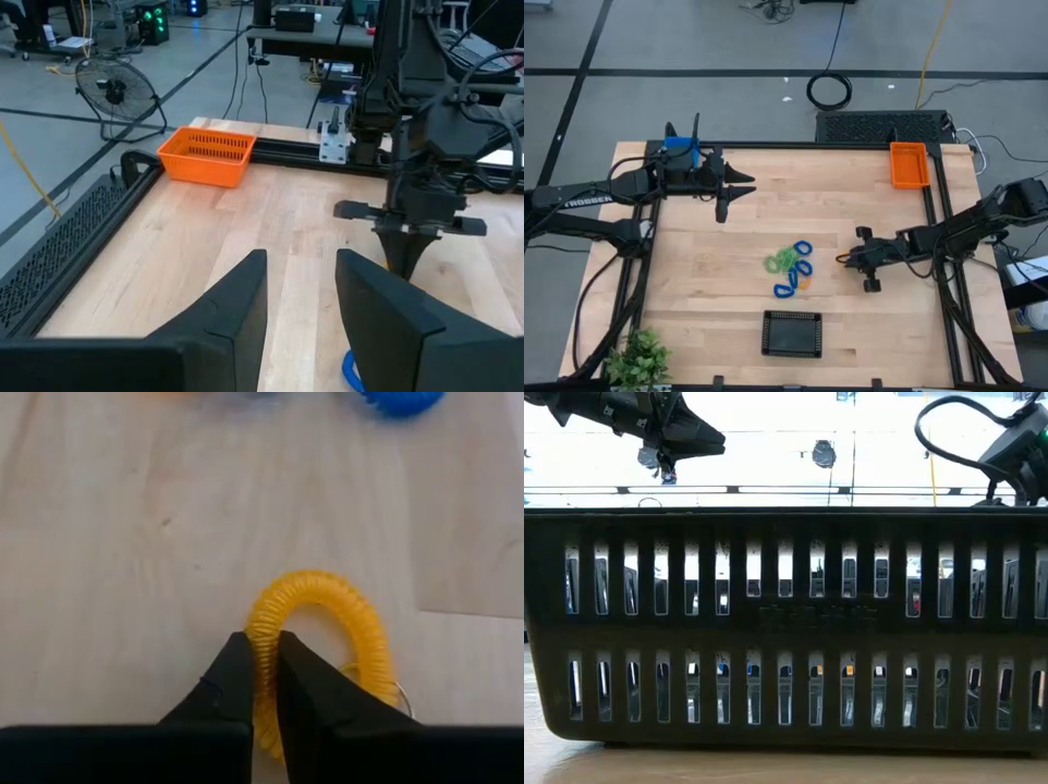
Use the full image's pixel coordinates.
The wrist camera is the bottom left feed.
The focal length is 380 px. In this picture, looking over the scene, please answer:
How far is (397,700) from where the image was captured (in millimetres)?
115

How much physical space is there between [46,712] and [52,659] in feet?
0.048

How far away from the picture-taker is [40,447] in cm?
12.4

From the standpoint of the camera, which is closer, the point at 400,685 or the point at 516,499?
the point at 400,685

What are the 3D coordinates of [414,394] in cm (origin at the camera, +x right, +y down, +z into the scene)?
(5.9, -7.6, 15.2)

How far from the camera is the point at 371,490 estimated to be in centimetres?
14.2

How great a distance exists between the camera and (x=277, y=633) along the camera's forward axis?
10.3 centimetres

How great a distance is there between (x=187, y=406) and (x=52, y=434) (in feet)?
0.166

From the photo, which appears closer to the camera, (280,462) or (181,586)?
(181,586)

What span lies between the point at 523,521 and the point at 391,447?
0.183ft

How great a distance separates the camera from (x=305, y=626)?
0.120m

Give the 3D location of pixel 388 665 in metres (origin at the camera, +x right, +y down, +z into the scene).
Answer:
(0.037, 0.023, 0.114)

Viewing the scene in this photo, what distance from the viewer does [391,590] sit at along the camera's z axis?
0.425 ft

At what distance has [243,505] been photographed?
0.428 feet

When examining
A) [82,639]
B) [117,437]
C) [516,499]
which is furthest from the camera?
[516,499]

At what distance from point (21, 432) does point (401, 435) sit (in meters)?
0.144

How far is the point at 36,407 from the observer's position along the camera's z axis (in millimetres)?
129
